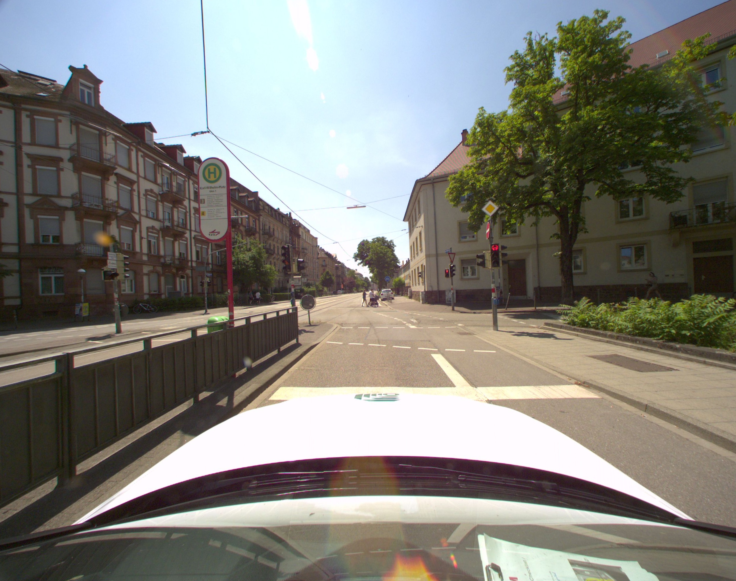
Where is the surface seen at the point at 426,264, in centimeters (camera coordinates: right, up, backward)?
(453, 202, -2327)

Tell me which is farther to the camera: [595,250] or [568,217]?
[595,250]

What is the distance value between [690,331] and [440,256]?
1750 centimetres

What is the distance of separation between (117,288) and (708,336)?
33.2m

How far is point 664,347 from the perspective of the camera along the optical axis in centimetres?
555

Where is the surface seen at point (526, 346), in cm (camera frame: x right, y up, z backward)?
(388, -145, -698)

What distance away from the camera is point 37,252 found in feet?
65.8

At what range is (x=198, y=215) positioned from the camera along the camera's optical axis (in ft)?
15.0

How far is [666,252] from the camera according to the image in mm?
15904

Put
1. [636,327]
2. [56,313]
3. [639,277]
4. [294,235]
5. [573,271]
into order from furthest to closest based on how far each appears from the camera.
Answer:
[294,235]
[56,313]
[573,271]
[639,277]
[636,327]

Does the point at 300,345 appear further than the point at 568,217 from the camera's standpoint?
No

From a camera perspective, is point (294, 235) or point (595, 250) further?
point (294, 235)

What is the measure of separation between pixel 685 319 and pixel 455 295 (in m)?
16.5

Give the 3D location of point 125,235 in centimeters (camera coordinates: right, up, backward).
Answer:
(-2175, 466, -2415)

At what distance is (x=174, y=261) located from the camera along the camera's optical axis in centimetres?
2988

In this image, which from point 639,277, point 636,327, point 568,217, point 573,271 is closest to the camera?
point 636,327

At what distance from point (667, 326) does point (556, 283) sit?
14.8 metres

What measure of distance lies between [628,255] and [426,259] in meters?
13.0

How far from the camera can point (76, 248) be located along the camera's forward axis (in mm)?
20832

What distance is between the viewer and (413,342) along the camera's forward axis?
815 cm

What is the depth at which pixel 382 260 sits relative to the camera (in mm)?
53837

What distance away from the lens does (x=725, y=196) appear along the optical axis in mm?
14480

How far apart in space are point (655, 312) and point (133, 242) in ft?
111
